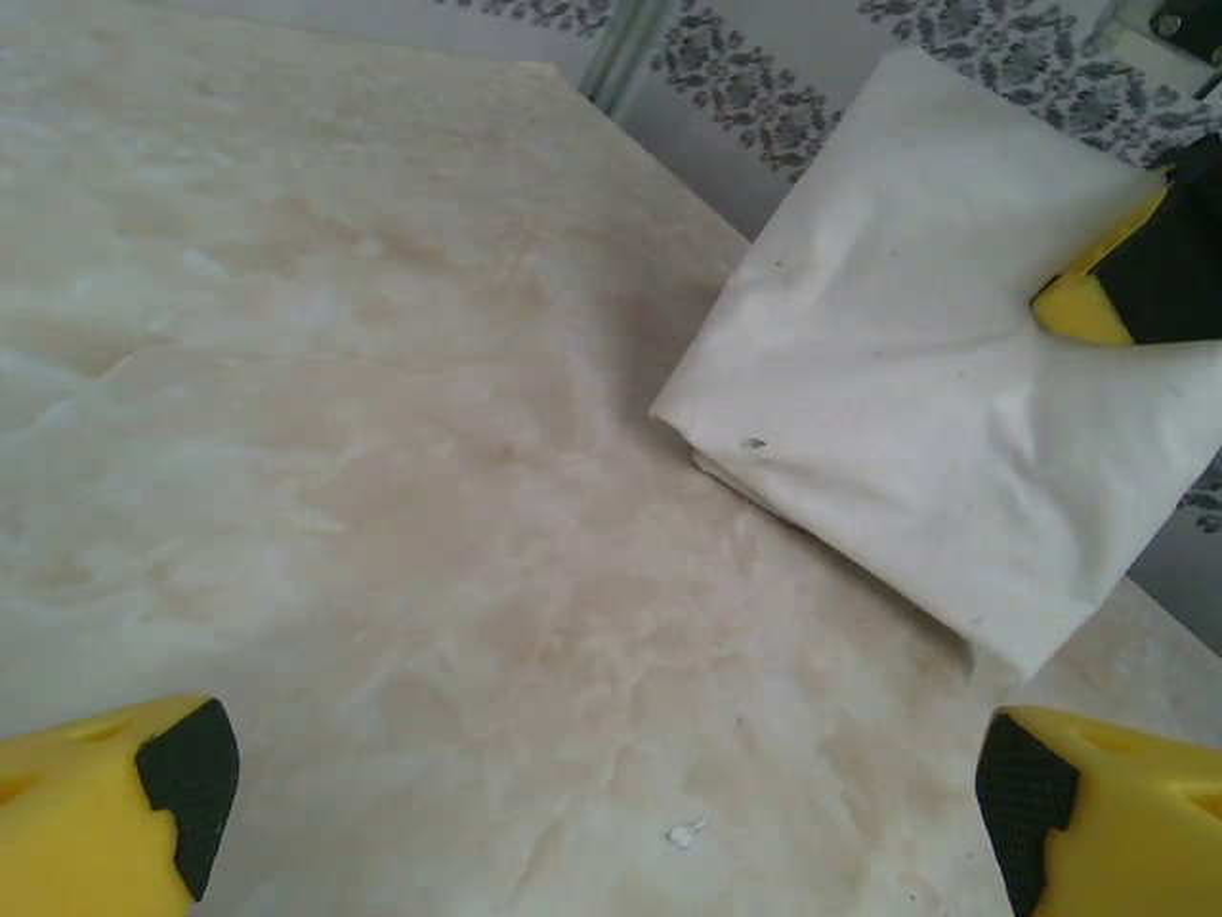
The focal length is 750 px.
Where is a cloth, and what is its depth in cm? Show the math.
Pixel: (871, 383)
Edges: (772, 220), (1184, 486)
Span in the image = √((1184 - 772)² + (486 - 220)²) = 490 px
True span ≈ 20.1 cm
Distance = focal length × true span / span in the image = 750 × 20.1 / 490 = 30.8 cm
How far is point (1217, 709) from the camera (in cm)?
44.8
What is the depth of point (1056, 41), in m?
0.516
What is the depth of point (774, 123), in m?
0.648
